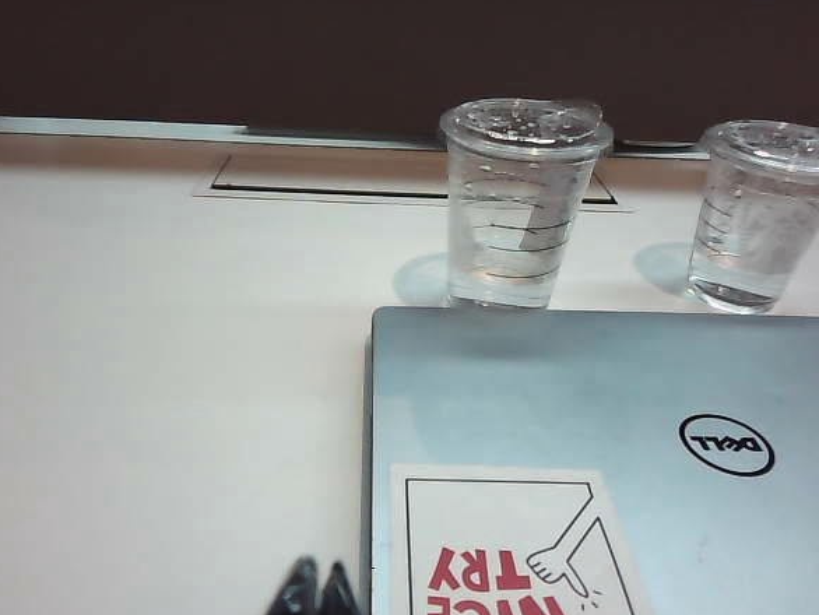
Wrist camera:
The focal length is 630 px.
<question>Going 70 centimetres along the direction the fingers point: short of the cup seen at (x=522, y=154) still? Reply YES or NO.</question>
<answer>NO</answer>
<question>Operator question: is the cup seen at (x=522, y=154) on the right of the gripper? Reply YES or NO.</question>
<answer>YES</answer>
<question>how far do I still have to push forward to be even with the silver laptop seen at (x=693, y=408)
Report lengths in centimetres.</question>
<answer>19.7 centimetres</answer>
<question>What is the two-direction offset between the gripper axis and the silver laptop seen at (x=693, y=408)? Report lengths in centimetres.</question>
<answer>Right: 16.2 centimetres and down: 11.0 centimetres</answer>
